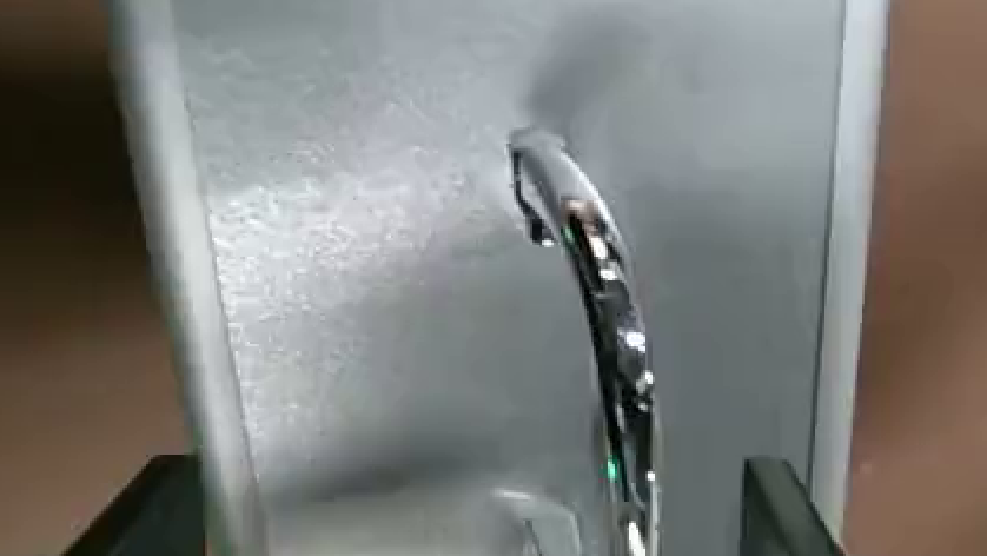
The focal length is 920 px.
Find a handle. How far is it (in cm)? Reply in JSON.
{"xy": [561, 208], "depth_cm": 16.4}
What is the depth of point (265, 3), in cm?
16.5
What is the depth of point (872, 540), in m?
0.447
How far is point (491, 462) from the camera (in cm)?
20.3
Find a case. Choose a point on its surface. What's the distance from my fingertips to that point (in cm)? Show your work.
Where the fingertips would meet: pixel (478, 472), depth ≈ 15.6 cm
Case: pixel (505, 62), depth ≈ 17.6 cm
Ahead = object depth - fingertip depth = 17.6 - 15.6 = 2.0 cm
Right of the fingertips ≈ 0.4 cm
Down from the fingertips ≈ -7.2 cm
Distance = √(ahead² + right² + down²) = √(2.0² + 0.4² + (-7.2)²) = 7.5 cm
